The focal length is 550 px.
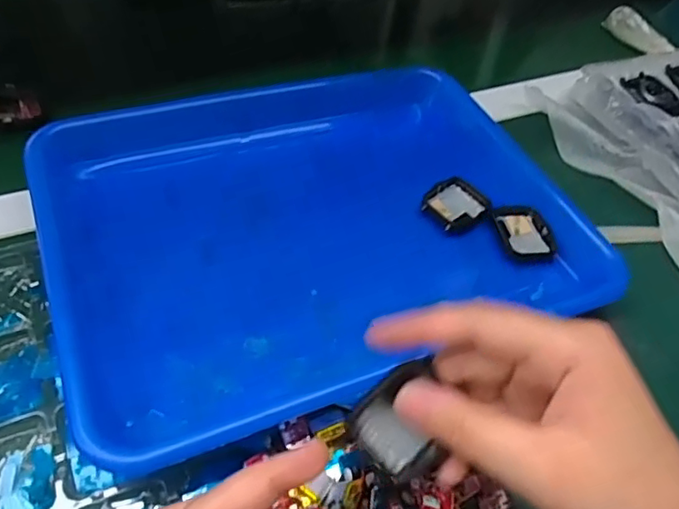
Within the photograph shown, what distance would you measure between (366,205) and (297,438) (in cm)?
16.2

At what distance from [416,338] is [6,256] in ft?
0.89

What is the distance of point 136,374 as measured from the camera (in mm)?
268

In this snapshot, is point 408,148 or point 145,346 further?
point 408,148

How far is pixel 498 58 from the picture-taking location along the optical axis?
976 millimetres

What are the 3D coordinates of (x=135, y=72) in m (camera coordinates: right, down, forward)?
(-0.452, -0.403, 1.195)

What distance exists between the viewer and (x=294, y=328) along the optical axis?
31.4cm

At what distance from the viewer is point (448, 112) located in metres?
0.44

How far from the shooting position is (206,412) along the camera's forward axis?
0.882 feet

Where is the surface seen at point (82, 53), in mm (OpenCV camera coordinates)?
(-531, -416, 1110)

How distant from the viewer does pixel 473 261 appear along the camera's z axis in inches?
14.03

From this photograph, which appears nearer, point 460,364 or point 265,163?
point 460,364

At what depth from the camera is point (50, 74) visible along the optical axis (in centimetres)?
111.8

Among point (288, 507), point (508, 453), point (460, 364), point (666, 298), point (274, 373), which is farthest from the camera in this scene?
point (666, 298)

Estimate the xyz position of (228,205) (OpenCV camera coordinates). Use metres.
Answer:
(-0.073, -0.032, 0.360)

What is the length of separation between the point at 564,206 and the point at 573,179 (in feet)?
0.24

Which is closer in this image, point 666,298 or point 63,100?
point 666,298

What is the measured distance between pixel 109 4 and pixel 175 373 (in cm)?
105.5

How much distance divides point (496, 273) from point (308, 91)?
0.20m

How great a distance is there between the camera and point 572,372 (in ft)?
0.67

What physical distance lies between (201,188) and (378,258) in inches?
5.01

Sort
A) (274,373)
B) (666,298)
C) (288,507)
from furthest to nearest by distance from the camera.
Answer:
(666,298)
(274,373)
(288,507)

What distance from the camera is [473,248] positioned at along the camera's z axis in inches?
14.30
